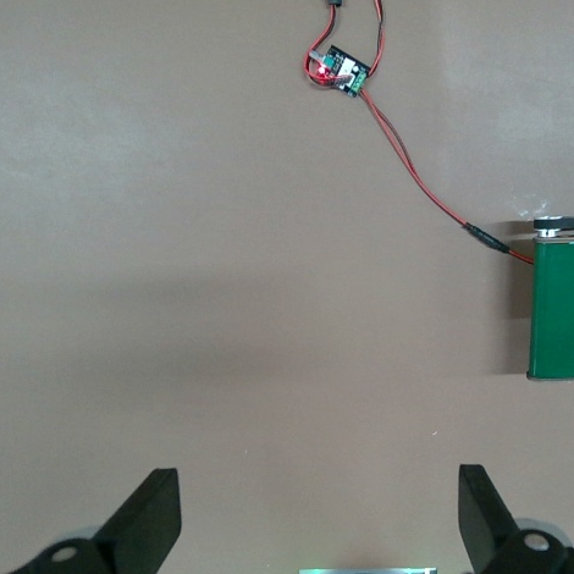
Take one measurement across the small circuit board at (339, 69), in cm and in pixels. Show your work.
Physical size ~ 5.1 cm
Opposite edges: (322, 59), (363, 83)
Apparent size = sqrt((363 - 322)**2 + (83 - 59)**2) = 48 px
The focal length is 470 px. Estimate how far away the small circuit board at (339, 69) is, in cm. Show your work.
Distance from the camera = focal length * physical size / apparent size = 470 * 5.1 / 48 = 49.9 cm
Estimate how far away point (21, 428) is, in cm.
62.1
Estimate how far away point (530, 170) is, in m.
0.535
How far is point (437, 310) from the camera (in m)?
0.576
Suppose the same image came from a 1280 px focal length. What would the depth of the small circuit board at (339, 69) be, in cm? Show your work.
Distance from the camera = focal length * physical size / apparent size = 1280 * 5.1 / 48 = 136.0 cm
